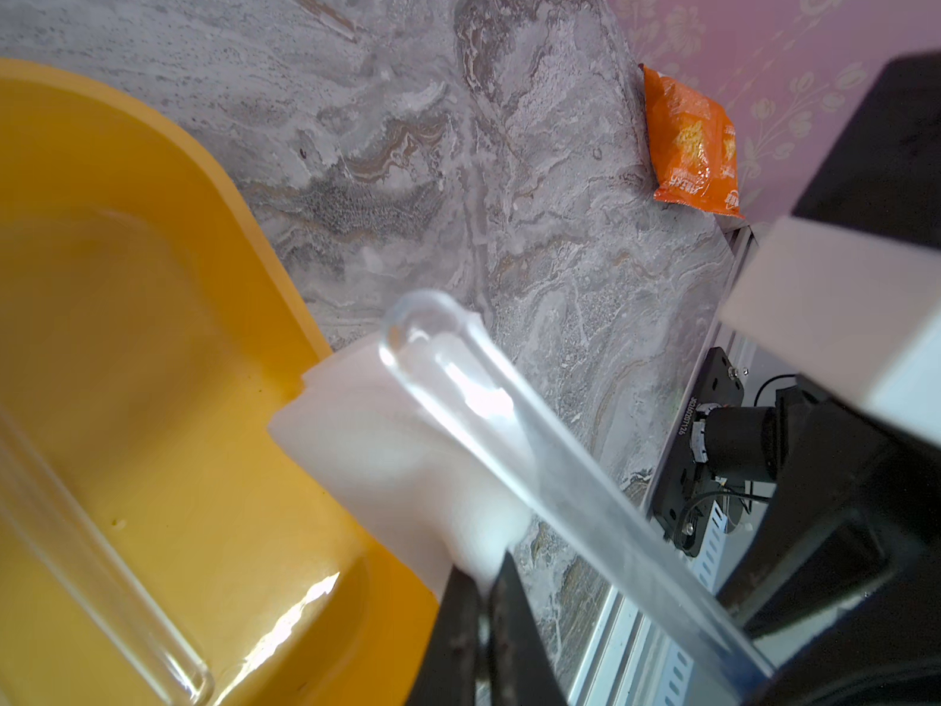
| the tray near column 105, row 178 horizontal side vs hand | left |
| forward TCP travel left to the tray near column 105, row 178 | 3.7 inches |
